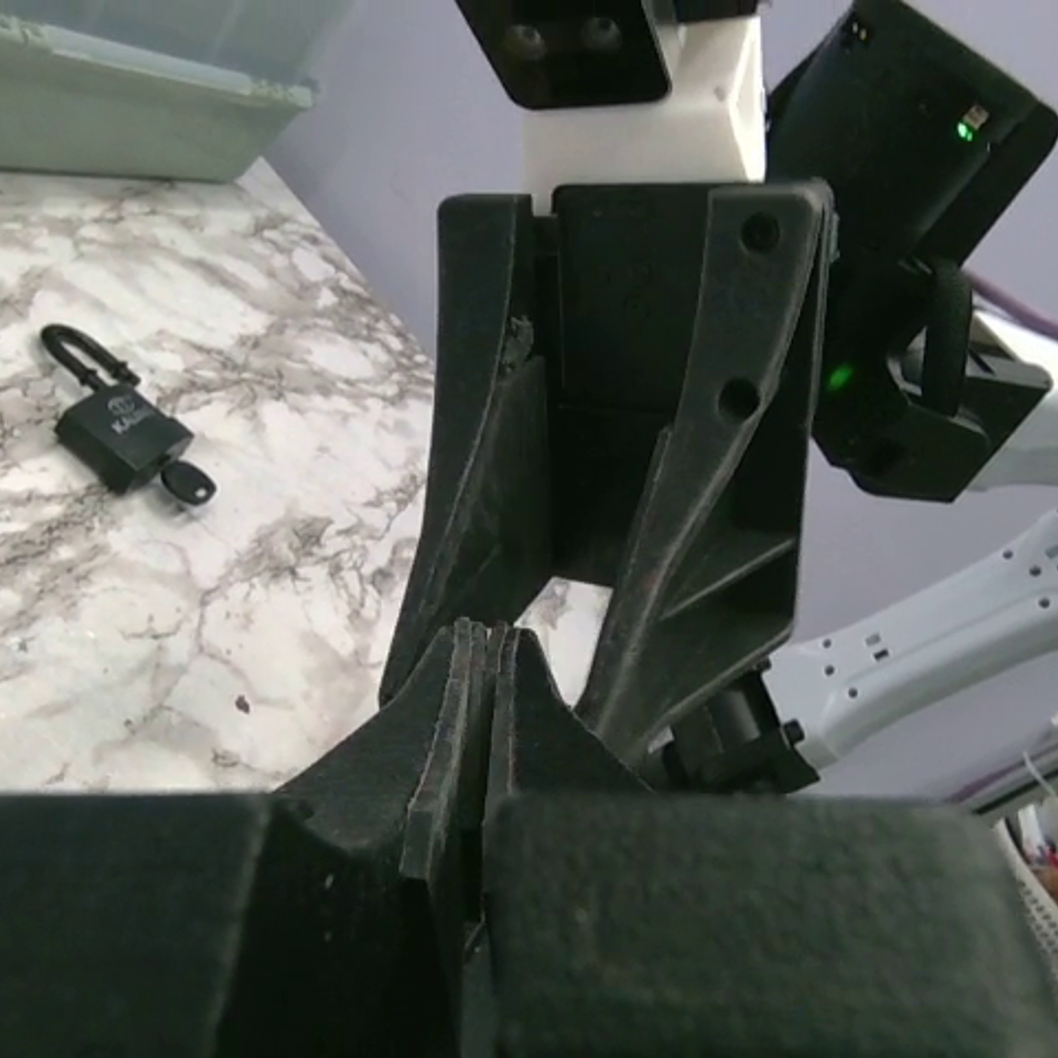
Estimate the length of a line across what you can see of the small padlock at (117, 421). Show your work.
Actual size ≈ 4.9 cm
Opposite edges: (79, 460), (143, 396)
Size in the image = √((143 - 79)² + (460 - 396)²) = 91 px
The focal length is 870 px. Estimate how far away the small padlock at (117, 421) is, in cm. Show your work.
Distance from the camera = focal length × actual size / size in the image = 870 × 4.9 / 91 = 46.8 cm
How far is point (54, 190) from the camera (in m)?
0.570
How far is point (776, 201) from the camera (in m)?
0.165
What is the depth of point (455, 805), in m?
0.078
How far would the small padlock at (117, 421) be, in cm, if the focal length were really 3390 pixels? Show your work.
Distance from the camera = focal length × actual size / size in the image = 3390 × 4.9 / 91 = 182.5 cm
